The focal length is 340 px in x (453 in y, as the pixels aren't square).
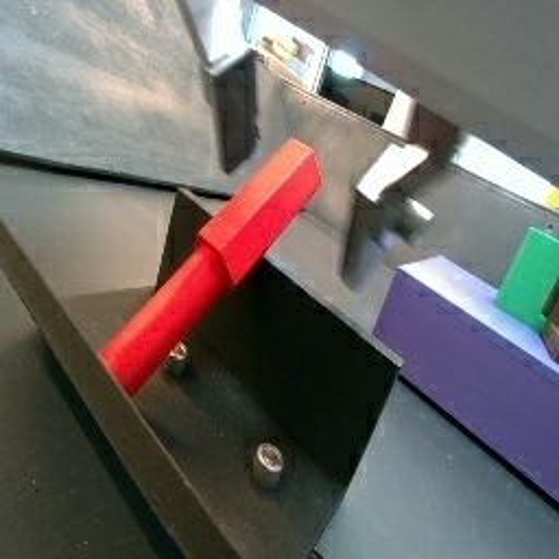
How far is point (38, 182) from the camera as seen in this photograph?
0.774 feet

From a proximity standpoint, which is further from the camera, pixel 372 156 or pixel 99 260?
pixel 372 156

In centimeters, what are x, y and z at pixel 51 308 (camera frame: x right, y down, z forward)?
(-5.5, 0.6, 8.4)

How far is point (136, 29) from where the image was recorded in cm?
36.2

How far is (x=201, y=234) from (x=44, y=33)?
26.1 cm

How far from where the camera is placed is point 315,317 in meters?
0.131

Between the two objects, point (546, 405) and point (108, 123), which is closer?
point (546, 405)

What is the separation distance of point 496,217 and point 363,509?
1.474 feet

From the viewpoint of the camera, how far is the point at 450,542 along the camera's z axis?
13.9 centimetres

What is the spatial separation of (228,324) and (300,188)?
55mm

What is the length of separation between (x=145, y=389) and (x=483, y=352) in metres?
0.195

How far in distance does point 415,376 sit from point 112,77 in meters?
0.327

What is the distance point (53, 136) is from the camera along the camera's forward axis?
0.260m

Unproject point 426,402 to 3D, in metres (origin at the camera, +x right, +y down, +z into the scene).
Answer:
(0.103, 0.063, 0.228)

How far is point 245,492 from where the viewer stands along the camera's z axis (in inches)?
4.22

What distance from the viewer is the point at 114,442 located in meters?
0.068

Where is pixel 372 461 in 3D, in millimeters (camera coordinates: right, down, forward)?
(46, 64, 157)

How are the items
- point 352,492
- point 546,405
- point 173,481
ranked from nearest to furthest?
point 173,481 → point 352,492 → point 546,405

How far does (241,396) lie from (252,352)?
0.014 m

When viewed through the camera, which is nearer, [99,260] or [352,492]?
[352,492]

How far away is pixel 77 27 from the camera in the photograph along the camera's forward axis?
0.992 ft

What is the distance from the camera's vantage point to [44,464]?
9.5 centimetres

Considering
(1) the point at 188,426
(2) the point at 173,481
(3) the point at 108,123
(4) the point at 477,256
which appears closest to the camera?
(2) the point at 173,481
